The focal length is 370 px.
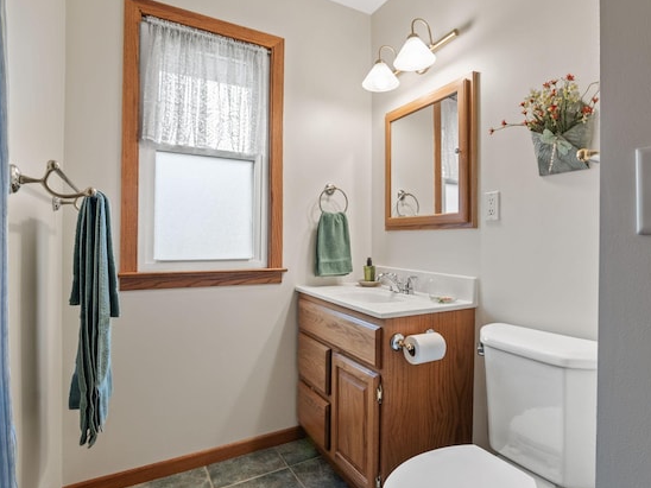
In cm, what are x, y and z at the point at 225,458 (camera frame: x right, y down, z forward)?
(-51, 111, 194)

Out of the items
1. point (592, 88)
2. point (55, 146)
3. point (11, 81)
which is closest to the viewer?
point (11, 81)

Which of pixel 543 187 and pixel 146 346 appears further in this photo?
pixel 146 346

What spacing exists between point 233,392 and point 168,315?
21.0 inches

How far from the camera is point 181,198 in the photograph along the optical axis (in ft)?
6.21

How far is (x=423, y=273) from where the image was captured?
1878mm

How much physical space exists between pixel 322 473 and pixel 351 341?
2.47ft

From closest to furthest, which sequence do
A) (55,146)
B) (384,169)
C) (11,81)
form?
(11,81) < (55,146) < (384,169)

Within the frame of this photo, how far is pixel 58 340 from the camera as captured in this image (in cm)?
156

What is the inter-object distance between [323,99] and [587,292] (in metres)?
1.69

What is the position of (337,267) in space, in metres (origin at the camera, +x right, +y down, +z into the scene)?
(0.08, 0.14, 2.17)

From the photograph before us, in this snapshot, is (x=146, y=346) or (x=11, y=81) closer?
(x=11, y=81)

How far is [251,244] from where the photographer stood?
6.75 feet

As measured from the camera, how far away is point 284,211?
6.89ft

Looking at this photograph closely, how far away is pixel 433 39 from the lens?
1.85 meters

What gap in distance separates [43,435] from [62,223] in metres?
0.83

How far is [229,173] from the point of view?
2.00 meters

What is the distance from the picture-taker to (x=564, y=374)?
3.39ft

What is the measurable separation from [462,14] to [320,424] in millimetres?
2068

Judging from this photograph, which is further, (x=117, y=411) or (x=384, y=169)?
(x=384, y=169)

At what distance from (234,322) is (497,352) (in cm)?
129

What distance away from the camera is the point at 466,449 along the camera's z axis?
3.99 ft

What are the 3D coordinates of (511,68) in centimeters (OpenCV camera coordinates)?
(75, -71, 145)
